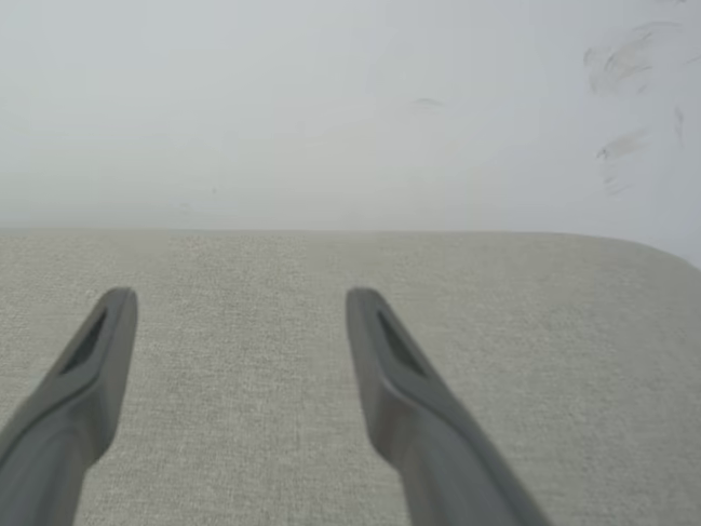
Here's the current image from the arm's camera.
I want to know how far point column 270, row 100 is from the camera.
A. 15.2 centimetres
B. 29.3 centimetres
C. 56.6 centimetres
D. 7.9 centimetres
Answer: C
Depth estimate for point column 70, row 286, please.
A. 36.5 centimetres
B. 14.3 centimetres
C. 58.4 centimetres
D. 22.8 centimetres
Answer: A
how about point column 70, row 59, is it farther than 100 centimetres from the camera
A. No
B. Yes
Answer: A
